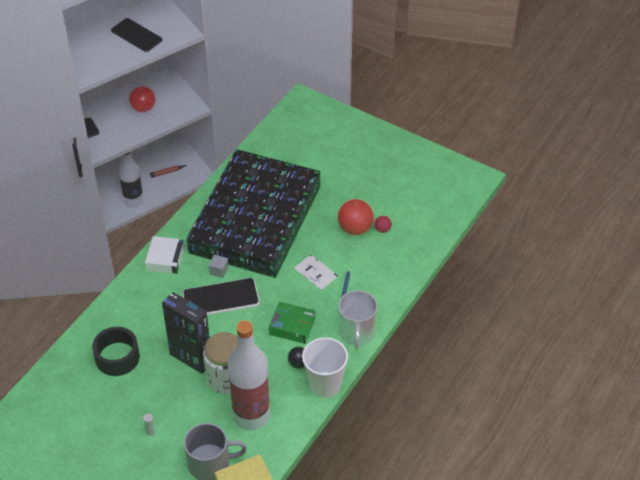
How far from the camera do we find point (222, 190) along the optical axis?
9.803 feet

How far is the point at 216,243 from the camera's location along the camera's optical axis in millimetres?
2887

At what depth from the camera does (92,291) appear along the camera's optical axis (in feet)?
12.330

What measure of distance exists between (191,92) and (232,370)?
1.528 m

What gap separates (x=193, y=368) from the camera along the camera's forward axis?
273.9 cm

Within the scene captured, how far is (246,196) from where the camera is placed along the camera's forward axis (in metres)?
2.976

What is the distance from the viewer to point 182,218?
300.9 centimetres

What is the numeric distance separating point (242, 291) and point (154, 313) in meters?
0.195

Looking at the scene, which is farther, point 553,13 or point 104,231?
point 553,13

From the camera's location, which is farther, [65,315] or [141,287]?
[65,315]

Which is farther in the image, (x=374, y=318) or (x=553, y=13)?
(x=553, y=13)

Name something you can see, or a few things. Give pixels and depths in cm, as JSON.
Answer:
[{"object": "jar", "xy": [219, 360], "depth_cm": 261.7}]

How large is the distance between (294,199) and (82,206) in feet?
2.513

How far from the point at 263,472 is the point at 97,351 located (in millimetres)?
445

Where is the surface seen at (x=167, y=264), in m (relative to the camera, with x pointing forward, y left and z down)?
(2.886, 0.334, 0.054)

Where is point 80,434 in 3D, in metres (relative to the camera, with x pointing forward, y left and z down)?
(2.641, 0.481, 0.390)

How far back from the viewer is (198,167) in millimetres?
4057

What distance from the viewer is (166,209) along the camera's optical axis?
396.6 centimetres
